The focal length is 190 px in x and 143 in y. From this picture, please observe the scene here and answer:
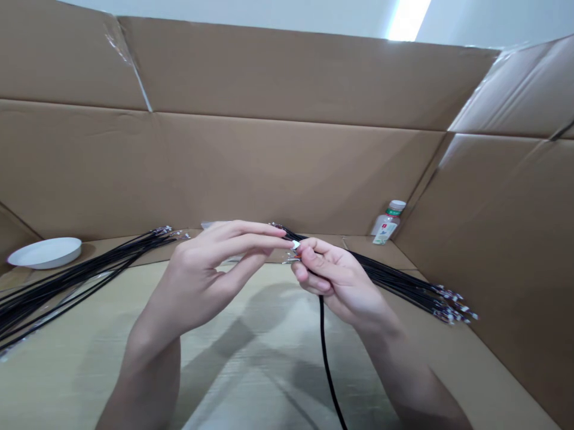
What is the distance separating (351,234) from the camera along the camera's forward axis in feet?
2.27

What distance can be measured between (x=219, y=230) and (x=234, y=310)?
343 mm

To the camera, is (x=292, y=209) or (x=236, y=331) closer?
(x=236, y=331)

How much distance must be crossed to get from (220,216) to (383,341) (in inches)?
22.72

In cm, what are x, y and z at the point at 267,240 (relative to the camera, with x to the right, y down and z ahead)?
(-1.6, 2.8, 15.4)

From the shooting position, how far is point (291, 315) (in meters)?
0.39

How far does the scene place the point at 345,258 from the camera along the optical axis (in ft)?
0.68

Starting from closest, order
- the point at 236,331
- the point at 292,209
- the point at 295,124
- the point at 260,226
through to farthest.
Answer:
the point at 260,226, the point at 236,331, the point at 295,124, the point at 292,209

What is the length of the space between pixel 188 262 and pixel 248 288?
0.36m

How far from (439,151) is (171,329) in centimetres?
69.3

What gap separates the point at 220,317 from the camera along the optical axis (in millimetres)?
377

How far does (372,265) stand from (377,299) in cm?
38.9

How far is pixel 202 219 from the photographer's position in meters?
0.63

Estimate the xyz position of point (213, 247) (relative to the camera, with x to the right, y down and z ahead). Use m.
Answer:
(-0.054, 0.032, 0.136)

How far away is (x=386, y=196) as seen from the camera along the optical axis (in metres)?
0.60

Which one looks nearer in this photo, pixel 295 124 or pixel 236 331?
pixel 236 331

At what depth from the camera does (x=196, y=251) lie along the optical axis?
0.14m

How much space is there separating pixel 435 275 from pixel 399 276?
0.10 m

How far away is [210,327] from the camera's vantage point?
0.36 m

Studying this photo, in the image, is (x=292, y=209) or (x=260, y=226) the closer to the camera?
(x=260, y=226)

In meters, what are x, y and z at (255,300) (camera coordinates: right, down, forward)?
(-0.072, 0.254, 0.414)

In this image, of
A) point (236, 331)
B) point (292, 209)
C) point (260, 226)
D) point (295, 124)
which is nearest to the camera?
point (260, 226)

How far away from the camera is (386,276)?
489mm
